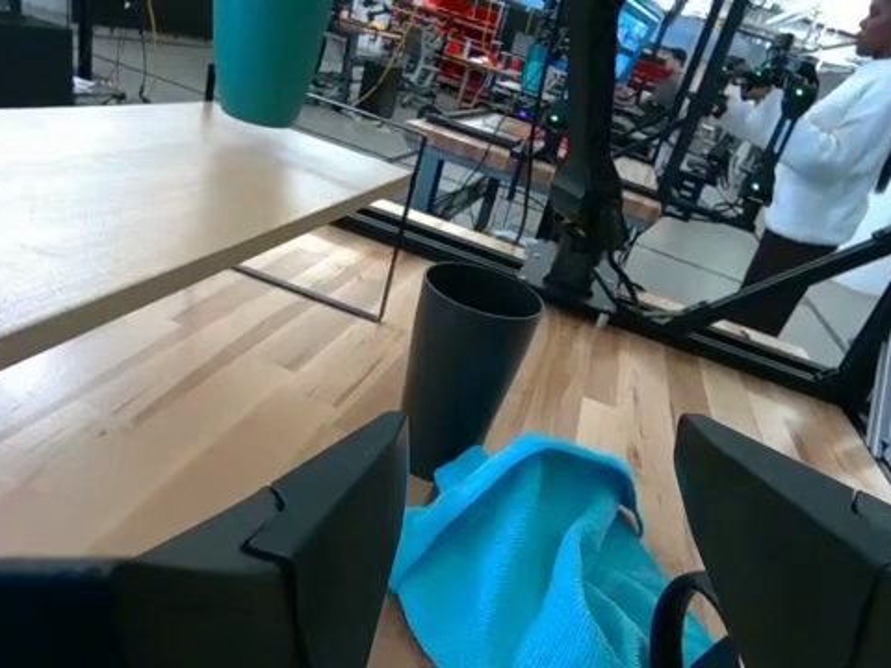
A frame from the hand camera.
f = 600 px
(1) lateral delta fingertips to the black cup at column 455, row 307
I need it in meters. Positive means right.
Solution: -0.037
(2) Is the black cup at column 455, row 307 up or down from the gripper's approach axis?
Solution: down
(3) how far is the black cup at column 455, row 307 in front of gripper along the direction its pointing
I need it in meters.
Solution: 0.240
